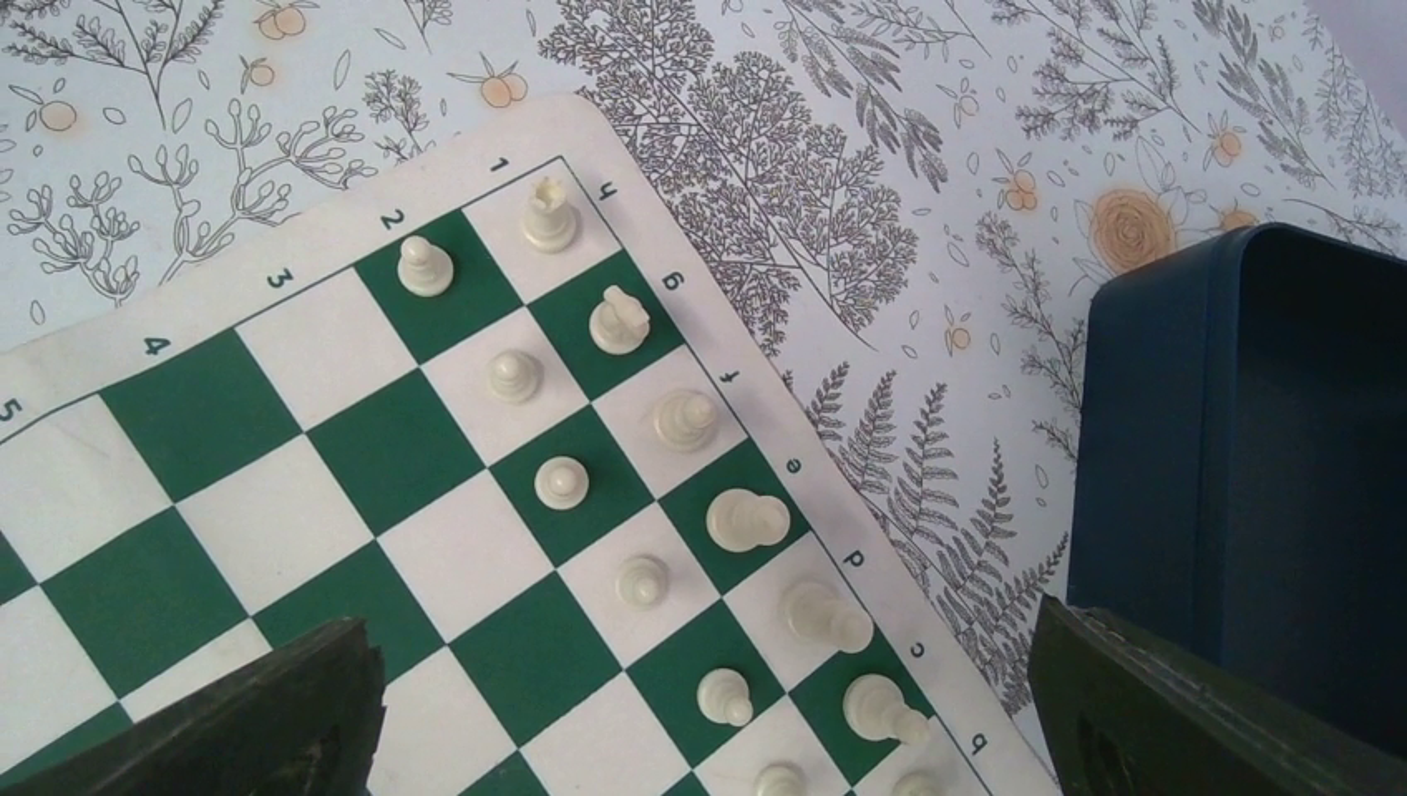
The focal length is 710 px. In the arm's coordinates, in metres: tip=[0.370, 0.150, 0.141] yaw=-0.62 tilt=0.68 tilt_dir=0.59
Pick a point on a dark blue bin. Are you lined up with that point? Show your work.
Dark blue bin: at (1286, 604)
Going straight down, the gripper lands at: (614, 592)
Error right in the image ≈ 0.262 m
Error up in the image ≈ -0.012 m
Image right, in the arm's axes = (cos(yaw), sin(yaw)) = (cos(-0.62), sin(-0.62)) = (0.814, -0.581)
Image up, in the arm's axes = (-sin(yaw), cos(yaw)) = (0.581, 0.814)
Move = error right × image right + error up × image up = 0.262 × (0.814, -0.581) + (-0.012) × (0.581, 0.814) = (0.206, -0.162) m
Target = tip + move = (0.370, 0.150) + (0.206, -0.162) = (0.576, -0.012) m
Length of the move = √(0.206² + (-0.162)²) = 0.262 m
Lined up (within 0.02 m)? 0.262 ≥ 0.02, so no
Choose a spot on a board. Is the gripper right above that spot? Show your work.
Board: at (271, 460)
Going straight down, the gripper lands at: (614, 592)
Error right in the image ≈ -0.099 m
Error up in the image ≈ 0.039 m
Image right, in the arm's axes = (cos(yaw), sin(yaw)) = (cos(-0.62), sin(-0.62)) = (0.814, -0.581)
Image up, in the arm's axes = (-sin(yaw), cos(yaw)) = (0.581, 0.814)
Move = error right × image right + error up × image up = -0.099 × (0.814, -0.581) + 0.039 × (0.581, 0.814) = (-0.058, 0.089) m
Target = tip + move = (0.370, 0.150) + (-0.058, 0.089) = (0.312, 0.239) m
Length of the move = √((-0.058)² + 0.089²) = 0.106 m
Lined up (within 0.02 m)? 0.106 ≥ 0.02, so no
